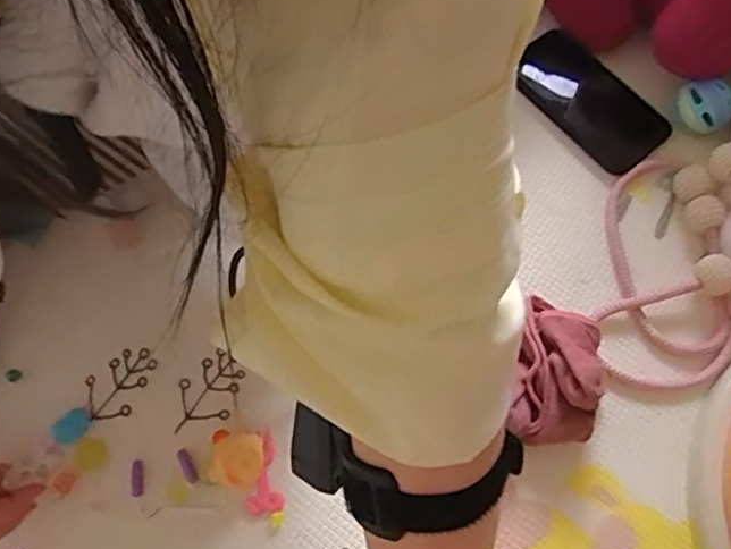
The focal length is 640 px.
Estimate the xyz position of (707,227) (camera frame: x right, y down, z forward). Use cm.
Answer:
(28.3, -3.9, 52.1)

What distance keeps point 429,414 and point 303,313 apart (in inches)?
2.24

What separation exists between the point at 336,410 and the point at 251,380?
26.7 centimetres

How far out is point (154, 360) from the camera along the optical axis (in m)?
0.497

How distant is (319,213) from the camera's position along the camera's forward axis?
18.7 centimetres

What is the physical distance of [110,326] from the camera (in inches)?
20.00

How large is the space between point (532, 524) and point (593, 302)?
17.8 cm

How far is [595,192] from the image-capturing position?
1.805 ft

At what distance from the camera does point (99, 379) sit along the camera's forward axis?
49.2 centimetres

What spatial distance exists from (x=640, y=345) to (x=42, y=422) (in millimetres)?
453

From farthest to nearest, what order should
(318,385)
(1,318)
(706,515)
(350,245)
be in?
(1,318)
(706,515)
(318,385)
(350,245)

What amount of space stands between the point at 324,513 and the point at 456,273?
0.312m

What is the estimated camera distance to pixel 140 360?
1.632ft

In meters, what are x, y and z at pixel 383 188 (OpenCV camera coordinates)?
(0.005, -0.023, 0.175)

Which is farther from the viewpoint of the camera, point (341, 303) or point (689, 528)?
point (689, 528)

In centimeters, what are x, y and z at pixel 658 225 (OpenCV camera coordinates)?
(24.8, -4.2, 53.4)

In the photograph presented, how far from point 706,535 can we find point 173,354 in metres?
0.403

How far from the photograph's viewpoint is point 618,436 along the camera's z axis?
0.468m

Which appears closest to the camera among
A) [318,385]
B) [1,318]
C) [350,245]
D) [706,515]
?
[350,245]

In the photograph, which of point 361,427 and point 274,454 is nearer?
point 361,427

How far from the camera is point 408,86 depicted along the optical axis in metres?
0.160

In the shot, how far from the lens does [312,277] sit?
20.8 cm

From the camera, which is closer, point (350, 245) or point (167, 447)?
point (350, 245)
